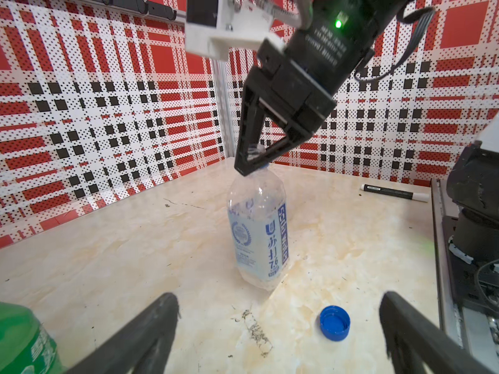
Verify: width of the blue cap > 77mm? (yes/no)
Answer:
no
depth from camera for the blue cap
Answer:
240mm
At what distance from the camera does the black marker appear?
Answer:
499mm
How far are the blue cap seen at x=334, y=322 and the black marker seen at x=394, y=192 from each other?
Answer:
360mm
